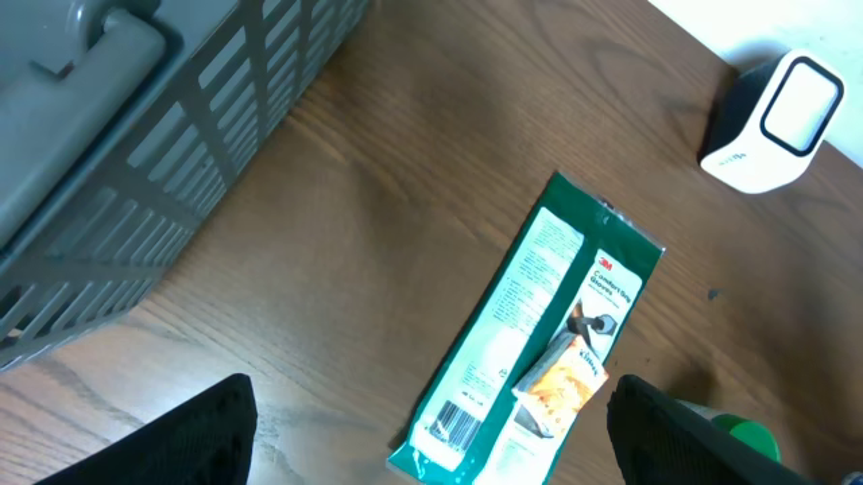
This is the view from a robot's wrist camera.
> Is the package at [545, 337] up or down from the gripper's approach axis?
down
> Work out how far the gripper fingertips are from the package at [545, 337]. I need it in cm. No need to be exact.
approx. 32 cm
